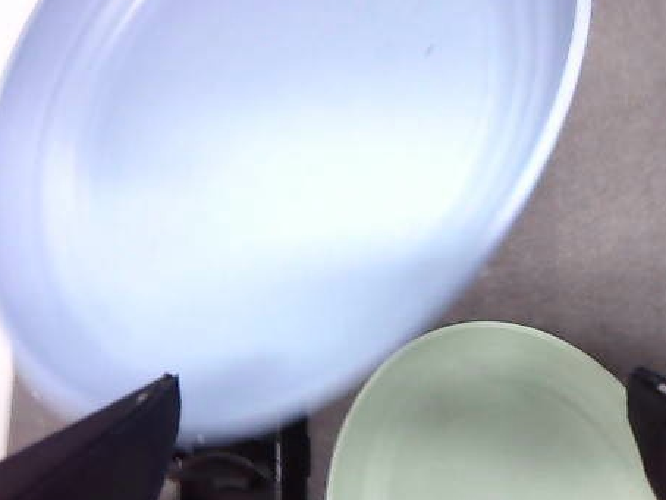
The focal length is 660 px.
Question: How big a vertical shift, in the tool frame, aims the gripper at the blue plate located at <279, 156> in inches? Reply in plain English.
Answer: Around 1.0 in up, I think.

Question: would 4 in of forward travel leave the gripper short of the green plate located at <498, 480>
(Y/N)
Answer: Y.

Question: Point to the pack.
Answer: I can't spot any pack.

